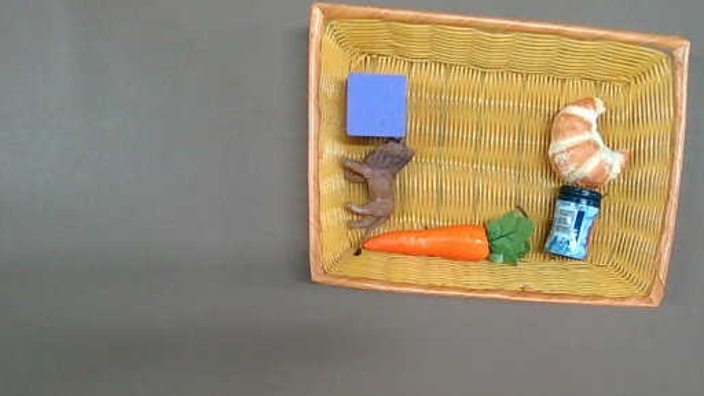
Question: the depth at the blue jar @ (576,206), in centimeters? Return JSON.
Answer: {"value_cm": 58.9}

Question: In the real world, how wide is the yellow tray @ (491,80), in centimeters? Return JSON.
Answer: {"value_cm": 39.6}

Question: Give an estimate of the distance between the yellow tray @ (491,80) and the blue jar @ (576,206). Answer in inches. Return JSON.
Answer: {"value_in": 6.8}

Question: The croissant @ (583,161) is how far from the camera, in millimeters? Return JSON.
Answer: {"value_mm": 580}

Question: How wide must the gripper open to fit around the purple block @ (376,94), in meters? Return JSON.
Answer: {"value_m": 0.060}

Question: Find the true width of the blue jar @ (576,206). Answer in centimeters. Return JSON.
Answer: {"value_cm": 4.4}

